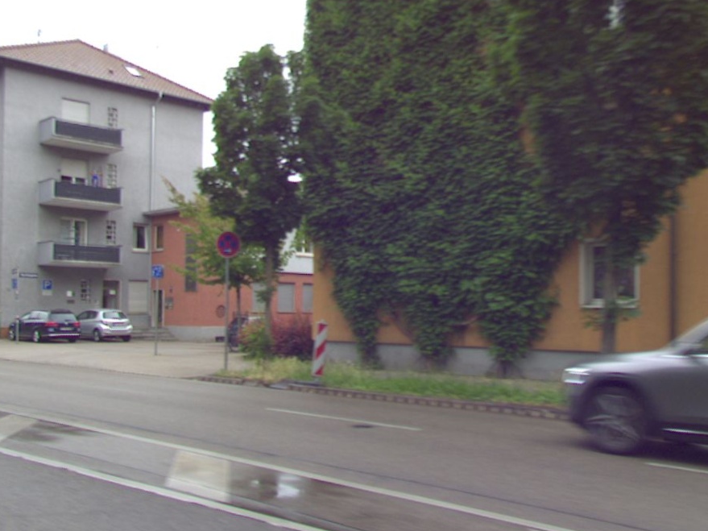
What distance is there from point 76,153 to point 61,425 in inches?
1281

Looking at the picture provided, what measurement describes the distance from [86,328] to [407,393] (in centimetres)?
2691

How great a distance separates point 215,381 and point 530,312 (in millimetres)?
7190

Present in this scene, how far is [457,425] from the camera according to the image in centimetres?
1123

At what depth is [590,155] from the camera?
13372 mm

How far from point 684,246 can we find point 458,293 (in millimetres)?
5077

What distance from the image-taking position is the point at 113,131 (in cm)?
4311

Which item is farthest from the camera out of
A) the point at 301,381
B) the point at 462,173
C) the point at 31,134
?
the point at 31,134

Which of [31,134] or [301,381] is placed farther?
[31,134]

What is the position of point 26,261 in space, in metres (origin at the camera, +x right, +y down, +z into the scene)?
(-15.90, -0.18, 39.38)

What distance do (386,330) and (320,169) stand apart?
4.50 metres

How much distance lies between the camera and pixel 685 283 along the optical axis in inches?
608

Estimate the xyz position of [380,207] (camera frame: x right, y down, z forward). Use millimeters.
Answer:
(673, -1386, 20030)

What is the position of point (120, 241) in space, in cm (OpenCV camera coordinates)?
(-1240, -122, 4291)

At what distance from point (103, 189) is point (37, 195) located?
355 centimetres

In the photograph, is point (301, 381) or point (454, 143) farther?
point (454, 143)

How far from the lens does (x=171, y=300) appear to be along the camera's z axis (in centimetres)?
4259

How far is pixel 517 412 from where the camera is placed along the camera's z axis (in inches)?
490

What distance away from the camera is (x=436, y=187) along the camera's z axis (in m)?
19.3

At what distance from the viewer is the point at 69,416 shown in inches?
453

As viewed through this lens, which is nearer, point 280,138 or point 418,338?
point 280,138

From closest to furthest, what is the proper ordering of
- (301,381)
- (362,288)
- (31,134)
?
(301,381), (362,288), (31,134)

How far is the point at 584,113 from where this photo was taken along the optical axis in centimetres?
1150
